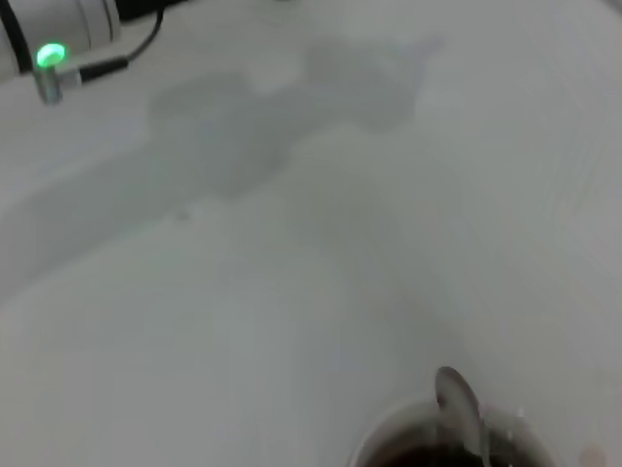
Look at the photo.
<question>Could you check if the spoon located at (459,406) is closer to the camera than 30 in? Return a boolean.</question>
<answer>True</answer>
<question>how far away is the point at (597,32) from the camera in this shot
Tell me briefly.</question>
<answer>Depth: 23.8 in.</answer>
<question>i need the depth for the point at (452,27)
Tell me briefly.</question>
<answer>24.2 in from the camera.</answer>
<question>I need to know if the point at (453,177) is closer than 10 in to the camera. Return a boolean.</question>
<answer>False</answer>
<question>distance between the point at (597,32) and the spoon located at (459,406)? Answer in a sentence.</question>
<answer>It's about 13.1 in.</answer>
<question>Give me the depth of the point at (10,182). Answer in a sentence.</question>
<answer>The depth is 21.8 in.</answer>
